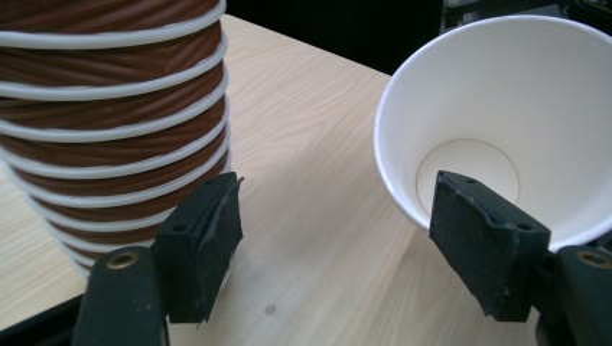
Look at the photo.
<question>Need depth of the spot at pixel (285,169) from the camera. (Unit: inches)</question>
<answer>The spot at pixel (285,169) sits about 11.4 in away.</answer>
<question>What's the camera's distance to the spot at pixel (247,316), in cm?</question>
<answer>Approximately 18.8 cm.</answer>
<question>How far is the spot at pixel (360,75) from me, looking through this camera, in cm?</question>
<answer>Estimated at 46.3 cm.</answer>
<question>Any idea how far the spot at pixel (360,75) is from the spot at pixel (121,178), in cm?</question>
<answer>~41.1 cm</answer>
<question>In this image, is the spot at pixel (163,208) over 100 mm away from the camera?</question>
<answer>Yes.</answer>
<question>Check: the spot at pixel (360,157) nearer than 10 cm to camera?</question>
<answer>No.</answer>
